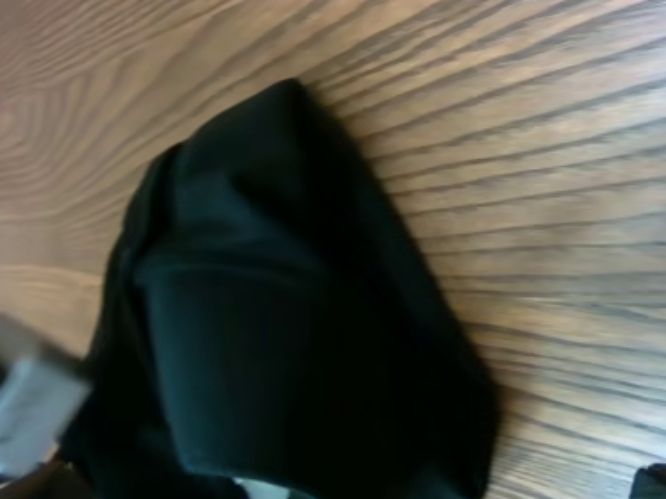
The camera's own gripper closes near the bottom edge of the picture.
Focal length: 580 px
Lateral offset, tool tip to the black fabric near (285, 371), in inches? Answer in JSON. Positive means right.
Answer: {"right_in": -0.9}
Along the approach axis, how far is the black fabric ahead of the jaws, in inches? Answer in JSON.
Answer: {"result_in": 3.3}
